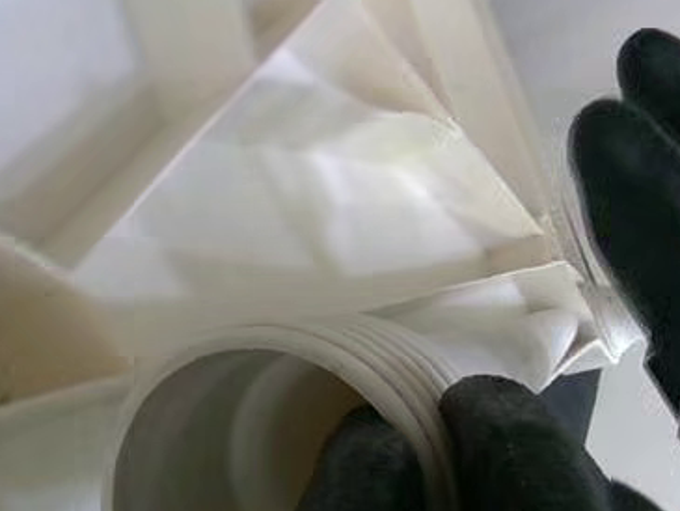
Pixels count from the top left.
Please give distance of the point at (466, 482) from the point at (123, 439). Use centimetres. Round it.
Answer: 4 centimeters
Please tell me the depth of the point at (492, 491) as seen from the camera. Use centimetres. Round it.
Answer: 7 centimeters
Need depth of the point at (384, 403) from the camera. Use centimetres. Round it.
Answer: 8 centimeters
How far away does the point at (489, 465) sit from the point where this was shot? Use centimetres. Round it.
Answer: 7 centimeters
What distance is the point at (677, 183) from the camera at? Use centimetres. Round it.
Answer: 15 centimeters
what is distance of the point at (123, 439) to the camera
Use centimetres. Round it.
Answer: 9 centimeters
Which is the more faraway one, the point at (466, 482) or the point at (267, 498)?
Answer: the point at (267, 498)
